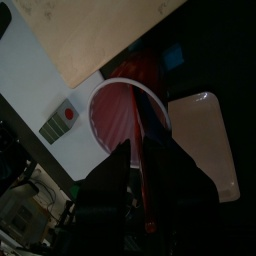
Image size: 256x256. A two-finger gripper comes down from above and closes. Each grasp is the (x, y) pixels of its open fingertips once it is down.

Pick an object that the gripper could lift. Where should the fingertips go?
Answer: [[50, 106], [70, 131]]

